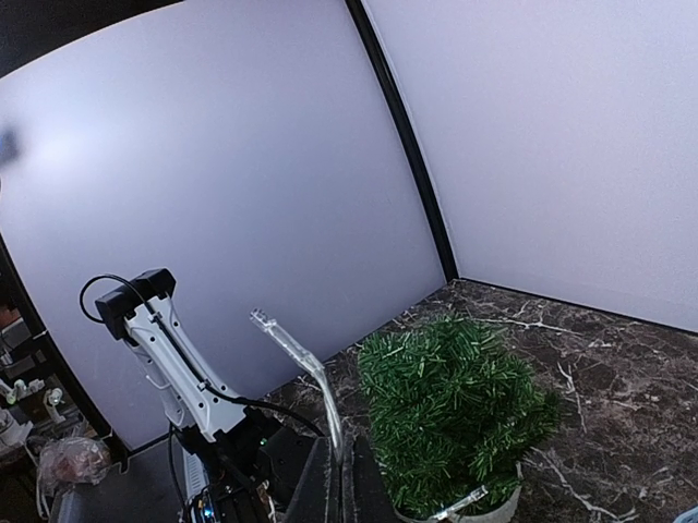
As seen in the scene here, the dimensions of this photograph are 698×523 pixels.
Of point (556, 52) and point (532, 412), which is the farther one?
point (556, 52)

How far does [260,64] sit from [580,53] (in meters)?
0.676

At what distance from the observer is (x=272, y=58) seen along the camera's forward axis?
2.597 ft

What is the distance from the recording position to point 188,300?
780 mm

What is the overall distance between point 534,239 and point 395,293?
16.01 inches

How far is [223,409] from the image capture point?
1.262ft

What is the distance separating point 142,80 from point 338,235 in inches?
23.45

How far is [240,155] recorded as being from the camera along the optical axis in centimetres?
79.4

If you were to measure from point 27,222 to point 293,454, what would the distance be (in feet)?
2.391

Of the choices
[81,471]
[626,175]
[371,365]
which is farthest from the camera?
[81,471]

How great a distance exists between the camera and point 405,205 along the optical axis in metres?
0.998

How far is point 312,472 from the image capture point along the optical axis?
0.074 m

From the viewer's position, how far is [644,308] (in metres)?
0.553

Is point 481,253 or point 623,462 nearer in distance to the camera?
point 623,462

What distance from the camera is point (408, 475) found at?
0.876 ft

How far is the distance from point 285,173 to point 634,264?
765 mm

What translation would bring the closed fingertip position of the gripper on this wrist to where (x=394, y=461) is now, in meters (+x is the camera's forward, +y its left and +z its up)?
(0.195, -0.047, -0.120)

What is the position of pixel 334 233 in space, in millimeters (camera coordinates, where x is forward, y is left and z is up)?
(916, 11, 70)

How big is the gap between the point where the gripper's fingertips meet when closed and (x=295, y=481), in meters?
0.252

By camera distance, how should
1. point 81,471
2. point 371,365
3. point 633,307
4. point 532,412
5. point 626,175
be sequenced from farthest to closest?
point 81,471 > point 633,307 > point 626,175 > point 371,365 > point 532,412

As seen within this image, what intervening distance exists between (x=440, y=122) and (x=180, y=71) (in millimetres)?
622

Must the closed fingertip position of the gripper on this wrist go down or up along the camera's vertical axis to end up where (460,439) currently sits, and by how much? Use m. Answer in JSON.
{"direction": "down", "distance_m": 0.095}

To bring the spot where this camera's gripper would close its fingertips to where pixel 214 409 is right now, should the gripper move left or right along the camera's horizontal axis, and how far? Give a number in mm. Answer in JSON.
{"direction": "left", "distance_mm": 139}

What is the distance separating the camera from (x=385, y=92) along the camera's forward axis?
92.4 centimetres

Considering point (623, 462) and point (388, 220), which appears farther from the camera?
point (388, 220)

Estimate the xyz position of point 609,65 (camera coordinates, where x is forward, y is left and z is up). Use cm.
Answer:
(43.2, -43.3, 31.4)

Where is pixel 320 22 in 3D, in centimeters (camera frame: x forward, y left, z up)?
(82.7, 4.8, 61.7)
